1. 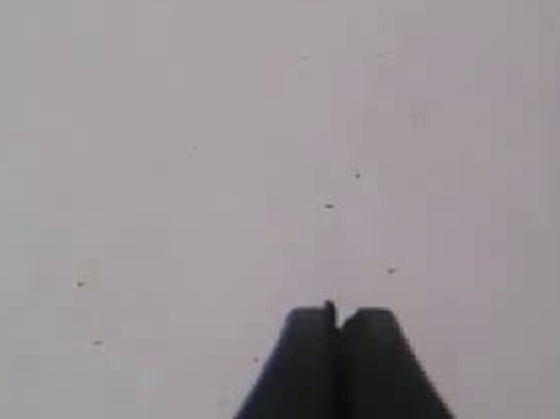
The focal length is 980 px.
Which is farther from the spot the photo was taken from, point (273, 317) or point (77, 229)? Point (77, 229)
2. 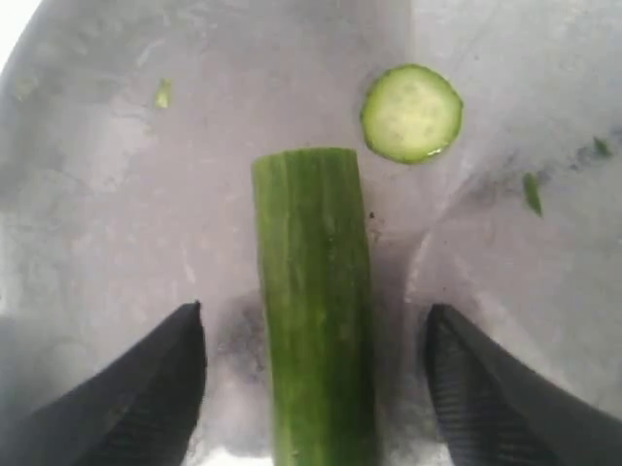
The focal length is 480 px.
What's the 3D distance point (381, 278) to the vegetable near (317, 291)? 29 millimeters
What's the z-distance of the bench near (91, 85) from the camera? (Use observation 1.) 434 millimeters
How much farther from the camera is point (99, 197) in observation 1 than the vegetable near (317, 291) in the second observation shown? 270 millimeters
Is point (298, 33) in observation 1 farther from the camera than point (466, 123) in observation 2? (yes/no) Yes
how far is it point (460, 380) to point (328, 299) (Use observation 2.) 34 millimeters
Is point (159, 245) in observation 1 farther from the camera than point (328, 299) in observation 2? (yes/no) Yes
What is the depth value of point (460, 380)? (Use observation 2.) 106 millimeters
